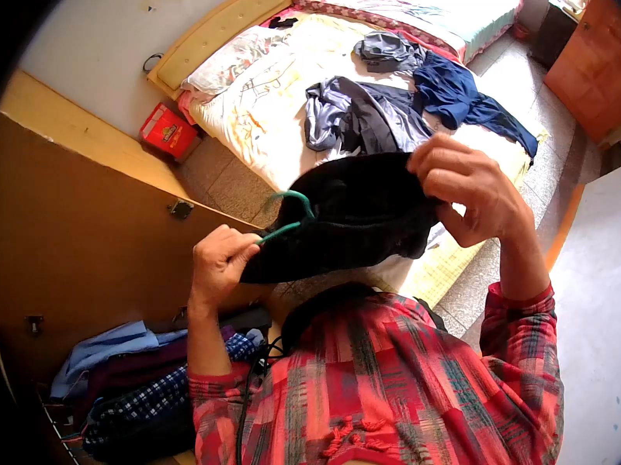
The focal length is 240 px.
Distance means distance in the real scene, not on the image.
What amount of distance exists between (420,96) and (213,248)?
3.567 ft

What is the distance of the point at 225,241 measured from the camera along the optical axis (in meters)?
0.286

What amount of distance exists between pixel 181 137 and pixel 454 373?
201.6 cm

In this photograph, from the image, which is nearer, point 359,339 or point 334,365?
point 334,365

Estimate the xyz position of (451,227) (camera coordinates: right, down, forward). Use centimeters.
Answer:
(13.0, -0.5, 19.2)

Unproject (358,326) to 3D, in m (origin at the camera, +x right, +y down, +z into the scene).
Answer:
(0.069, 0.138, 0.326)

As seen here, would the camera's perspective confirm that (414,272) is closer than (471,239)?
No

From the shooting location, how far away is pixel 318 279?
1.479 metres

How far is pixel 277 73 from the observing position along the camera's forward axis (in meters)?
1.112

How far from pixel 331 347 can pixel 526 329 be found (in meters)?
0.266

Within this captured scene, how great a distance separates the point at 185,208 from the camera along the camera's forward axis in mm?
444

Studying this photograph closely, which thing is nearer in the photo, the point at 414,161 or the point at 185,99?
the point at 414,161

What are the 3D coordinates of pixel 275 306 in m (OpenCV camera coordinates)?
(-0.240, 0.485, 1.506)

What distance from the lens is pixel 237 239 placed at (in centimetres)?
29.3

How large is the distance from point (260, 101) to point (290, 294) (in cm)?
114.7

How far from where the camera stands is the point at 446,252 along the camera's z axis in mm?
757

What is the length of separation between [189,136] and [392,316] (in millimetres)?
1905

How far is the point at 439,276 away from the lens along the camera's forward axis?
76.9 centimetres

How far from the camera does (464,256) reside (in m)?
0.747

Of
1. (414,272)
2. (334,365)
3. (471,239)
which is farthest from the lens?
(414,272)

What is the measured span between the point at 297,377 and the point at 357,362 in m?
0.075

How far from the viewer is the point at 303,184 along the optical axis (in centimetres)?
29.5

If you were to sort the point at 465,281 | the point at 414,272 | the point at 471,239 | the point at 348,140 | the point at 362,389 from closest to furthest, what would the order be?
the point at 471,239, the point at 362,389, the point at 414,272, the point at 348,140, the point at 465,281
